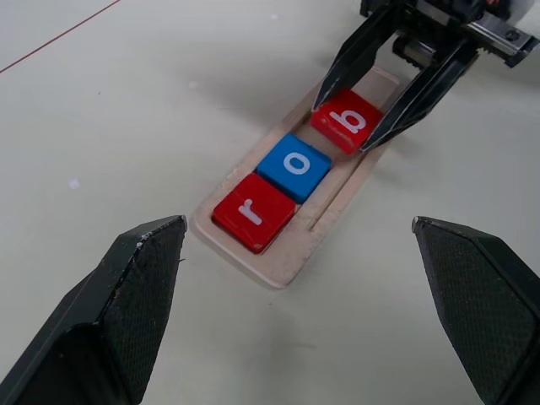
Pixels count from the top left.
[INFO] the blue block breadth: 31 mm.
